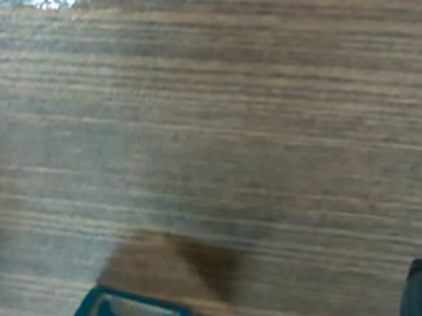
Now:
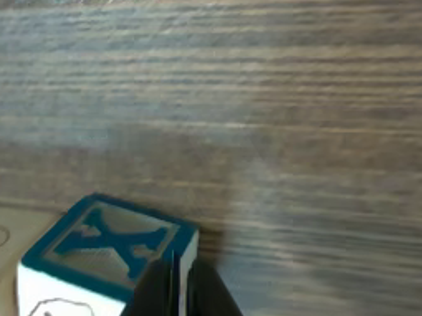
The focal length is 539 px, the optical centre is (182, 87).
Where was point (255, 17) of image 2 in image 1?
[109, 30]
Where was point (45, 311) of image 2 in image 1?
out of view
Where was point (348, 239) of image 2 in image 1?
[176, 218]
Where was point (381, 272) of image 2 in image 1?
[201, 246]
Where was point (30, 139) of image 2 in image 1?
out of view
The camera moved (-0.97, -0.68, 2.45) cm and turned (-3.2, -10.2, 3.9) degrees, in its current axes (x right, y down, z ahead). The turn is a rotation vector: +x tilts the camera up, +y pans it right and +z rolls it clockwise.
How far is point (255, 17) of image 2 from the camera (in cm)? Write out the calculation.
Match in image 1: (109, 30)
Lens distortion: small
With the camera's turn undone = (109, 30) rotated by (3.2, 10.2, -3.9) degrees = (200, 2)
Shift in x = 200 − 255 = -55 px
Pixels from centre = 200 − 182 = 18 px
Depth = (focal length × move right − pixels from centre × move ahead) / shift = (539 × (-0.97) − 18 × 2.45) / (-55) = (-522.83 − 44.1) / (-55) = -566.93 / (-55) = 10.3 cm
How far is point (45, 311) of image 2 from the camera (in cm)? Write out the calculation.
Match in image 1: out of view, so can't triangulate
Estimated depth ≈ 10.8 cm
